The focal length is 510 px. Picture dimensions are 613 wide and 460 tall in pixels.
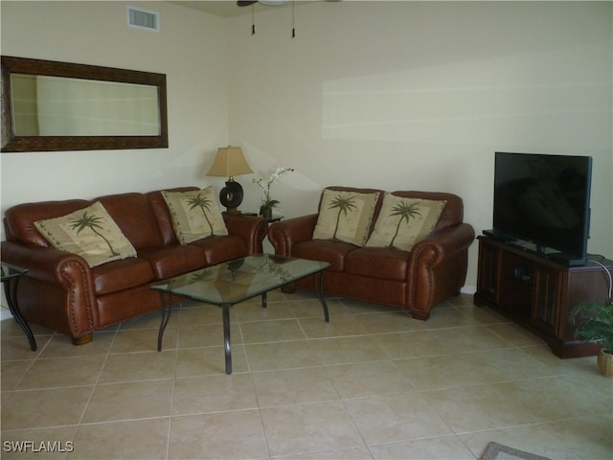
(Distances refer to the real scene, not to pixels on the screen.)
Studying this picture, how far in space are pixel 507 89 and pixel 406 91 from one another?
2.81ft

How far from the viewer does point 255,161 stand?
555cm

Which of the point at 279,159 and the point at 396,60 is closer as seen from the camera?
the point at 396,60

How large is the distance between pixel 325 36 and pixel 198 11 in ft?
4.39

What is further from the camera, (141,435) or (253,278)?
(253,278)

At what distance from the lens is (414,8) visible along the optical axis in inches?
173

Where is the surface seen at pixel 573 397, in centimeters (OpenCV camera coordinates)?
(141, 88, 270)

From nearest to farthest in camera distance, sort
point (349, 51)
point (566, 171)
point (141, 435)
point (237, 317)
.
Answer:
point (141, 435) < point (566, 171) < point (237, 317) < point (349, 51)

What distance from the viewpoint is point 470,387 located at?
9.21ft

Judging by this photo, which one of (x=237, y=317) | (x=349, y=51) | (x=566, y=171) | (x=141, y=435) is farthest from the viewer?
(x=349, y=51)

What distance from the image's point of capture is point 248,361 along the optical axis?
3158 mm

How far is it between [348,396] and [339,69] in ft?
10.5

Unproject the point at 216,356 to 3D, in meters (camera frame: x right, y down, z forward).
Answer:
(-0.57, 0.80, 3.23)

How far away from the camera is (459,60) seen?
13.9ft

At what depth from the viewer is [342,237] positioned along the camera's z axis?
4438 millimetres

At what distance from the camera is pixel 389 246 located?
164 inches

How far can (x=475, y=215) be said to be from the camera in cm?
436

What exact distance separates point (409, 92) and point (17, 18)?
3.13m

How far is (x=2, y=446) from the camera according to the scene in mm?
2303

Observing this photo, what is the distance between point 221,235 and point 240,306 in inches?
29.6

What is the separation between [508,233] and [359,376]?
1.71m

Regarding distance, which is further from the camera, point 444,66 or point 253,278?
point 444,66

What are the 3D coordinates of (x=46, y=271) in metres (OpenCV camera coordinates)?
(-1.66, 0.27, 3.26)
